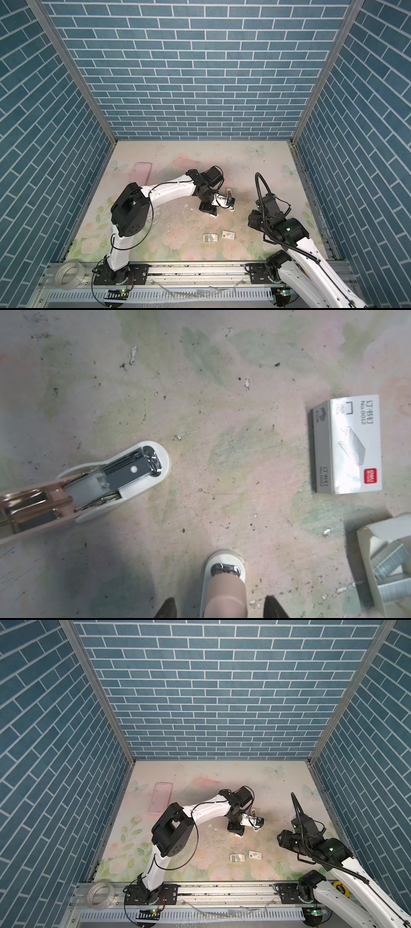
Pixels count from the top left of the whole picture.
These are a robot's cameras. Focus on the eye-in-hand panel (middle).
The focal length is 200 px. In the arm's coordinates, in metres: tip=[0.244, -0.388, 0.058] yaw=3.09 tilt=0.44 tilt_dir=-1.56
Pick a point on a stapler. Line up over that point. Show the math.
Stapler: at (113, 477)
Spot straight below the gripper: (218, 571)
Offset right in the image: about -0.068 m
Offset up in the image: about 0.057 m
Image right, in the arm's axes = (cos(yaw), sin(yaw)) = (cos(3.09), sin(3.09)) = (-0.999, 0.052)
Image up, in the arm's axes = (-sin(yaw), cos(yaw)) = (-0.052, -0.999)
Move = offset right * image right + offset up * image up = -0.068 * (-0.999, 0.052) + 0.057 * (-0.052, -0.999) = (0.065, -0.060) m
Target = tip + move = (0.244, -0.388) + (0.065, -0.060) = (0.309, -0.448) m
Distance to move = sqrt(0.065^2 + (-0.060)^2) = 0.088 m
Already lined up (within 0.02 m)? 0.088 >= 0.02, so no
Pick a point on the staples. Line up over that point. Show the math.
Staples: at (392, 574)
Spot straight below the gripper: (218, 571)
Offset right in the image: about 0.119 m
Offset up in the image: about -0.004 m
Image right, in the arm's axes = (cos(yaw), sin(yaw)) = (cos(3.09), sin(3.09)) = (-0.999, 0.052)
Image up, in the arm's axes = (-sin(yaw), cos(yaw)) = (-0.052, -0.999)
Move = offset right * image right + offset up * image up = 0.119 * (-0.999, 0.052) + (-0.004) * (-0.052, -0.999) = (-0.119, 0.010) m
Target = tip + move = (0.244, -0.388) + (-0.119, 0.010) = (0.125, -0.378) m
Distance to move = sqrt((-0.119)^2 + 0.010^2) = 0.119 m
Already lined up (within 0.02 m)? 0.119 >= 0.02, so no
